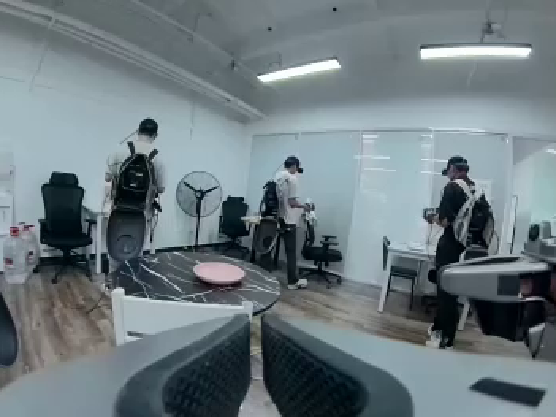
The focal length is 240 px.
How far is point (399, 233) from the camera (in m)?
3.106
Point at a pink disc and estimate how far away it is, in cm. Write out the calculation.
Location: (217, 271)
Endpoints: (194, 274), (244, 274)
Span in pixels = 244 - 194 = 50 px
Physical span ≈ 24.4 cm
Depth = focal length · physical span / span in pixels = 240 · 24.4 / 50 = 117.1 cm
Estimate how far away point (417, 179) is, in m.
2.996
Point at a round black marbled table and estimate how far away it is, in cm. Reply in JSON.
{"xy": [154, 278], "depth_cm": 99.5}
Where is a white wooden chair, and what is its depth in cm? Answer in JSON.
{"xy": [159, 313], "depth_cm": 54.8}
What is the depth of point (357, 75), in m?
3.508
